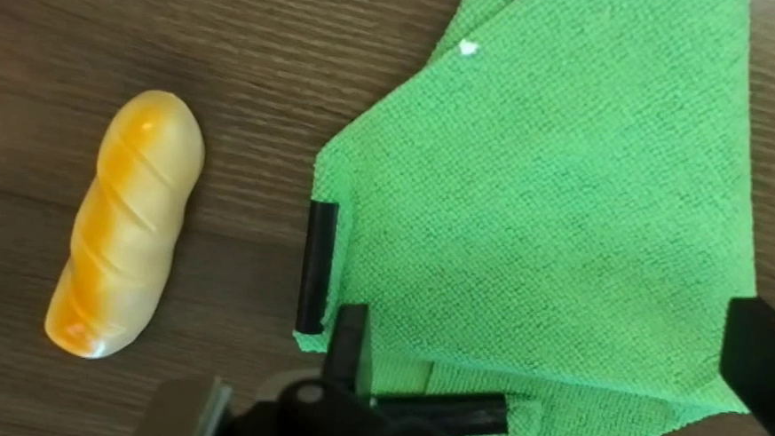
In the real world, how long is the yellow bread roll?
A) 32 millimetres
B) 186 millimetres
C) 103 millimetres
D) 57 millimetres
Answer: C
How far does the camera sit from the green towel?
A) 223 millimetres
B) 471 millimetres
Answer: A
